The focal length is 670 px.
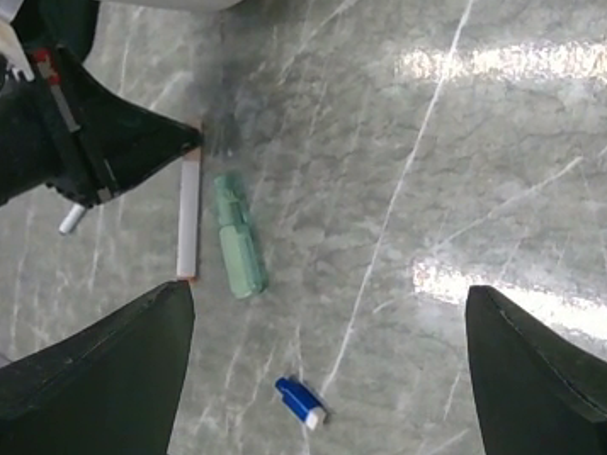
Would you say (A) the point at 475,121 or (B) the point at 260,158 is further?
(B) the point at 260,158

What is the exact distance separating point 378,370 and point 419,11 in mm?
204

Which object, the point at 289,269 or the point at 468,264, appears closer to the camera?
the point at 468,264

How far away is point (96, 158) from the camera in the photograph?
1.343 feet

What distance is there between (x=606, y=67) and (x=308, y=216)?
19.9 centimetres

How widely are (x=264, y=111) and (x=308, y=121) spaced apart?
4.1 centimetres

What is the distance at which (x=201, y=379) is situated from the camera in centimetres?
52.0

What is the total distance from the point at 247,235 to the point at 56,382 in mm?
364

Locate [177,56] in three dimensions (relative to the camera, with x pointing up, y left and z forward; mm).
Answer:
(126, 92, 497)

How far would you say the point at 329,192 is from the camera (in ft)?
1.325

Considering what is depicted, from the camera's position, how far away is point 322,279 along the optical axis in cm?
41.6

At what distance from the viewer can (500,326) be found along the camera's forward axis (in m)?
0.112

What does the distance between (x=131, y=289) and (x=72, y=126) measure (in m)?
0.217

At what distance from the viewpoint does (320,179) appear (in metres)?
0.407

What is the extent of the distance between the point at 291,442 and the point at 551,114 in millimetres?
278

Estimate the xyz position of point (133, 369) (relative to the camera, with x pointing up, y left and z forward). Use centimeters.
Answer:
(-2.3, 2.8, 11.2)

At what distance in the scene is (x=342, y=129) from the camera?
390 mm

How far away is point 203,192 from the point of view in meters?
0.491

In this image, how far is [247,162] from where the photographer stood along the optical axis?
0.453m

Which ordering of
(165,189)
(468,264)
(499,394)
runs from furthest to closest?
1. (165,189)
2. (468,264)
3. (499,394)

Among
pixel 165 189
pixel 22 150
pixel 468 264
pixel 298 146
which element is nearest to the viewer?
pixel 468 264

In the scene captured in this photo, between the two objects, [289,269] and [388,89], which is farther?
[289,269]

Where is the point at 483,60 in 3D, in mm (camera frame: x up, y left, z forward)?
(82, -88, 320)
